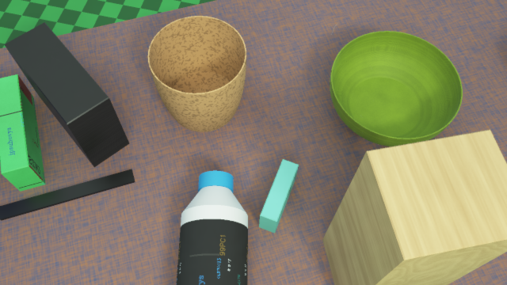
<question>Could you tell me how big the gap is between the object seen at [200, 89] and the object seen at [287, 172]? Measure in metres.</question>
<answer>roughly 0.068 m</answer>
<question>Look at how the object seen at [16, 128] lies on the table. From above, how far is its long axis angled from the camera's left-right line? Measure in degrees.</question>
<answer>roughly 72°</answer>
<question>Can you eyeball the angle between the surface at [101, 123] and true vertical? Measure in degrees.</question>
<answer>roughly 0°</answer>
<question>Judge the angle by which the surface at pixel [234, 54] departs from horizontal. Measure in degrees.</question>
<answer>roughly 86°</answer>
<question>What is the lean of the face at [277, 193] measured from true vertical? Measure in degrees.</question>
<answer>roughly 90°</answer>
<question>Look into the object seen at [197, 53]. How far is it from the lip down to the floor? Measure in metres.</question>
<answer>roughly 0.073 m</answer>
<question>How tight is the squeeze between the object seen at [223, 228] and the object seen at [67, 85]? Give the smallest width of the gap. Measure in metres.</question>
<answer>roughly 0.085 m</answer>
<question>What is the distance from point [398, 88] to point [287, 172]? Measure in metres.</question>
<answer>roughly 0.161 m</answer>
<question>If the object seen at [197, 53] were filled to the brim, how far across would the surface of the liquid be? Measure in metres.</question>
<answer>roughly 0.083 m</answer>
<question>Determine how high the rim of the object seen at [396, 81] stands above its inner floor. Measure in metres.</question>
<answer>roughly 0.042 m</answer>
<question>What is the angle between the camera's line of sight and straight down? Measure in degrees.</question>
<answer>roughly 28°</answer>
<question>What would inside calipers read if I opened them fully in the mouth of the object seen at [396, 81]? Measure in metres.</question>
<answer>roughly 0.118 m</answer>
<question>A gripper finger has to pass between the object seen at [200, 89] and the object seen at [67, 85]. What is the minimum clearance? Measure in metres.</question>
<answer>roughly 0.041 m</answer>
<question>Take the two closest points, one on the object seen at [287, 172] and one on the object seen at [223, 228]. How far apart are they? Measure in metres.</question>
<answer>roughly 0.010 m</answer>
